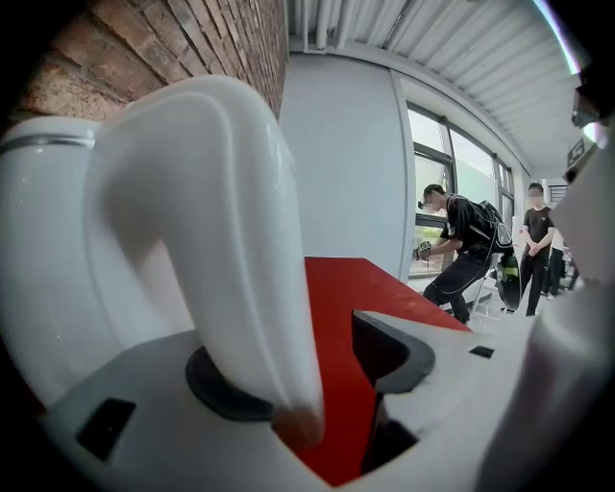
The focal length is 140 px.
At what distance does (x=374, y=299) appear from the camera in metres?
0.419

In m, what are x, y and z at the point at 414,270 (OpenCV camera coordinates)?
(1.200, 0.314, 1.443)

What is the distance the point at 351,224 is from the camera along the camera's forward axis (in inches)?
40.73

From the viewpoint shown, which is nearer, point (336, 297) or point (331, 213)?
point (336, 297)

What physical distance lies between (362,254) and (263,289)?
1.094m

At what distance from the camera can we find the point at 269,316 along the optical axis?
0.194 ft

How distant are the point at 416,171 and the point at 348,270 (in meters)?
1.549

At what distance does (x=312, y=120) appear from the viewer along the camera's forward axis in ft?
3.031

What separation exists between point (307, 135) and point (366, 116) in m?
0.554

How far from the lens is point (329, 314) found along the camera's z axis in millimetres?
350

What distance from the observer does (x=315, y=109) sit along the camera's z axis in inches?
35.82

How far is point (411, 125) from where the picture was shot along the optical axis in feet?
4.028

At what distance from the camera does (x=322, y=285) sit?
0.523 m

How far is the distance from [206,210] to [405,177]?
1.381 m

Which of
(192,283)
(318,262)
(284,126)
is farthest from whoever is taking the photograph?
(284,126)

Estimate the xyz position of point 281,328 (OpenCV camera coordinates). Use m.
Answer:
(-0.013, 0.040, 0.061)

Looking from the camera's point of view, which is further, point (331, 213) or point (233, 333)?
point (331, 213)

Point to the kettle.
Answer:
[58,249]
